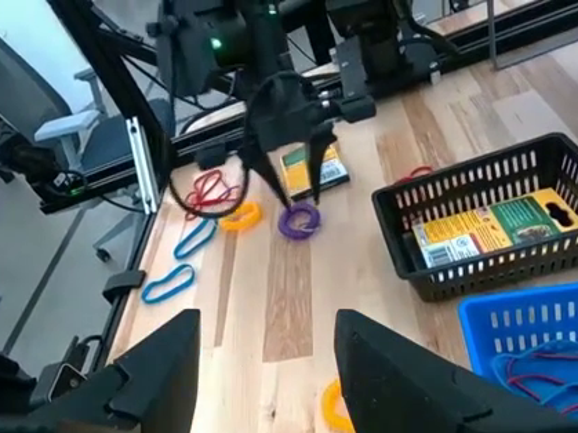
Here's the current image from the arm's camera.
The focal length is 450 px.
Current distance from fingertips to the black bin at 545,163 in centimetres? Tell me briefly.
37.9 cm, roughly.
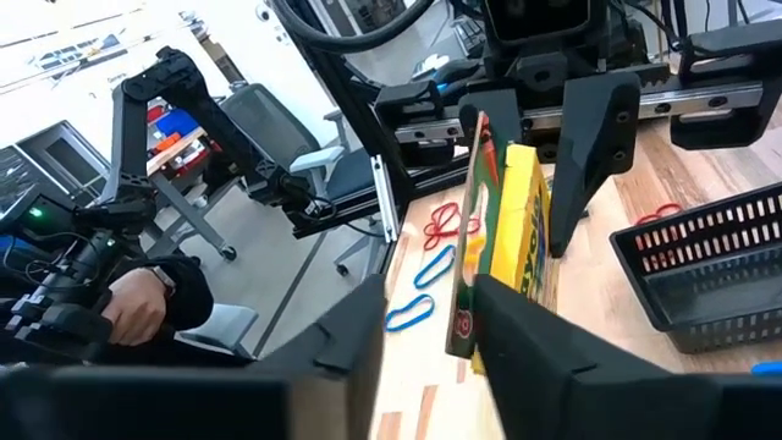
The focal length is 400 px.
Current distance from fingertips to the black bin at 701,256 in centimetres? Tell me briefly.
35.3 cm, roughly.
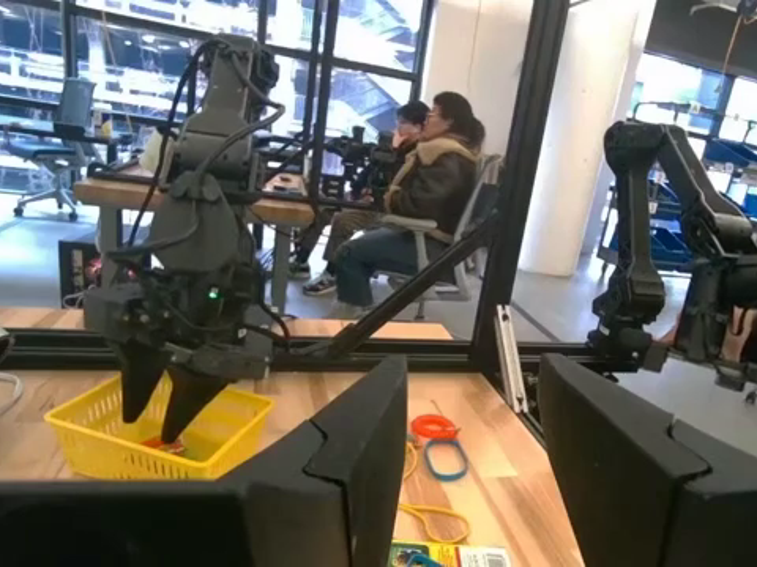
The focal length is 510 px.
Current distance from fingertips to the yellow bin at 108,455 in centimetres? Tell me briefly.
42.1 cm, roughly.
